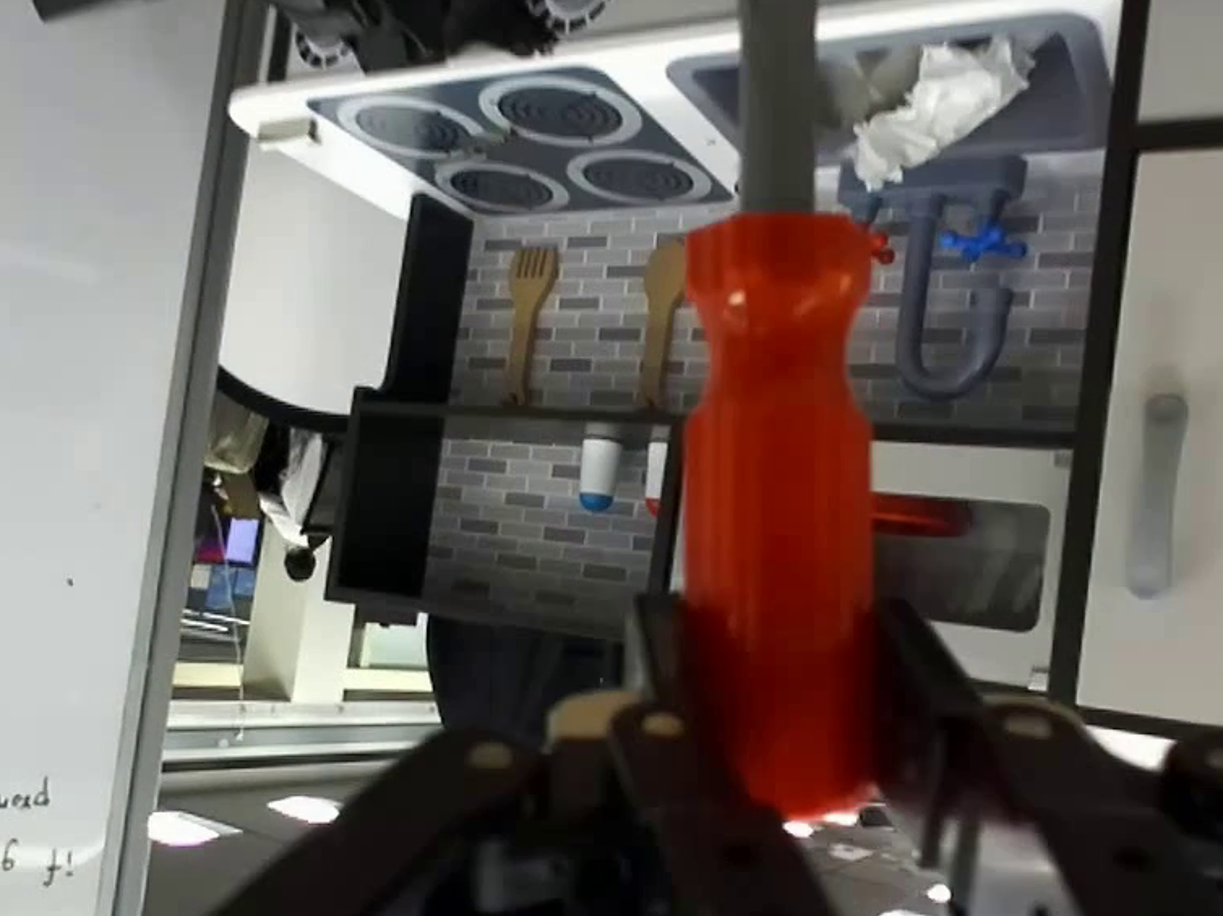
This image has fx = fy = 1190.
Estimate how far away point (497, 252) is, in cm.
117.2
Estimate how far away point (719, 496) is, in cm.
15.9
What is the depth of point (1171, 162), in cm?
60.0
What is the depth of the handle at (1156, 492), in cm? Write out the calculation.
True size ~ 10.1 cm
Edges: (1146, 599), (1166, 394)
Size in pixels = sqrt((1166 - 1146)**2 + (599 - 394)**2) = 206 px
Depth = focal length * true size / size in pixels = 1190 * 10.1 / 206 = 58.3 cm
